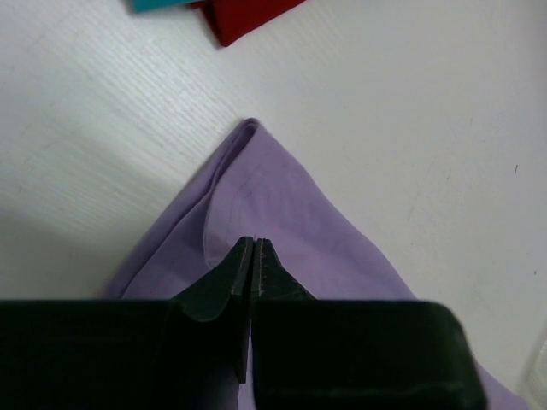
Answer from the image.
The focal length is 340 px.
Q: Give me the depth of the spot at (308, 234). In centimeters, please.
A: 24.0 centimeters
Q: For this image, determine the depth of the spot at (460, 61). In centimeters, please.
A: 29.2 centimeters
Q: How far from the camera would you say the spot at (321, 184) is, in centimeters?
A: 23.7 centimeters
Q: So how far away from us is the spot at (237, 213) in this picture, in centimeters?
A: 20.4 centimeters
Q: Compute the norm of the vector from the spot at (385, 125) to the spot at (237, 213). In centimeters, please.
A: 13.9 centimeters
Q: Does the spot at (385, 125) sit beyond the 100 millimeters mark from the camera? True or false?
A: True
